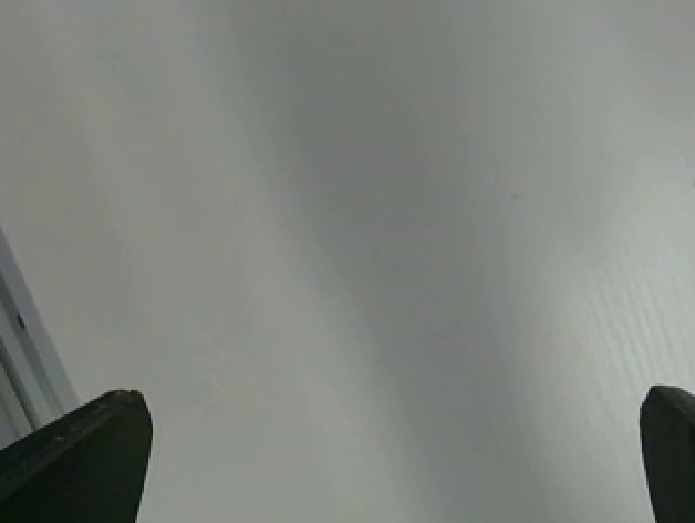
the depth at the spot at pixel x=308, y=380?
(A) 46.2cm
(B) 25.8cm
A

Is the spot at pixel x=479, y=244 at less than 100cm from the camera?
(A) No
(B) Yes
B

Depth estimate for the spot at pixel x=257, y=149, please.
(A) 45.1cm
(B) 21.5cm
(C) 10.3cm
A

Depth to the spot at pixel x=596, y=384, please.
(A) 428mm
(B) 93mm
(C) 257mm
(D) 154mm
A

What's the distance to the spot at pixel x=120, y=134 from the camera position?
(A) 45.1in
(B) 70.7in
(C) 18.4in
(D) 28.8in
C

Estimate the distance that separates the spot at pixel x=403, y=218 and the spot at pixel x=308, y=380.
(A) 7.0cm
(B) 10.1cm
B

